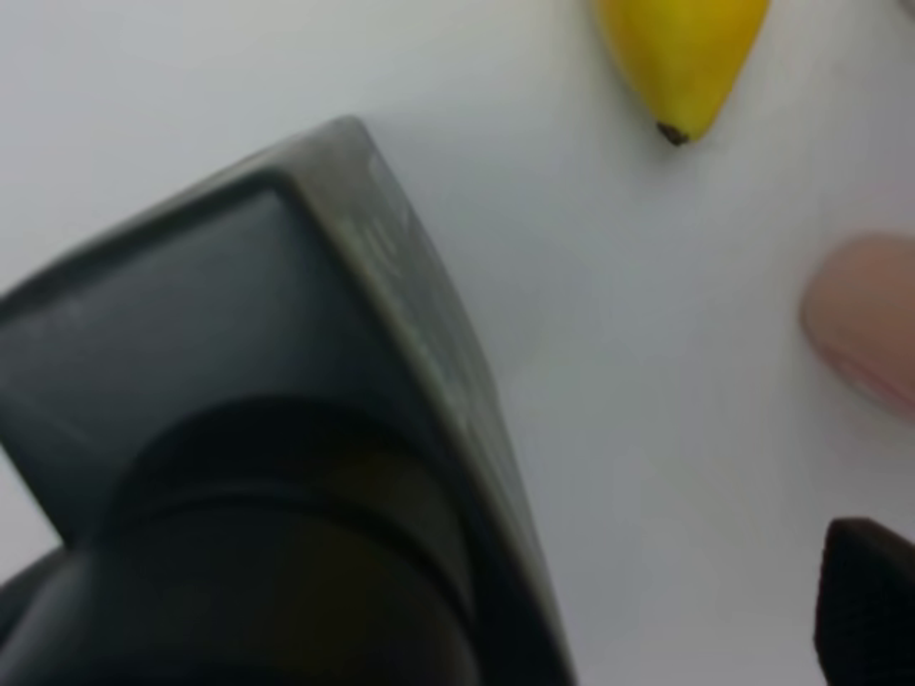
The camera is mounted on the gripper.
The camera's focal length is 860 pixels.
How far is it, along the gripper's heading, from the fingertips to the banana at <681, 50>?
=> 2.0 inches.
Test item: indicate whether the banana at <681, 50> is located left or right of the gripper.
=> Right.
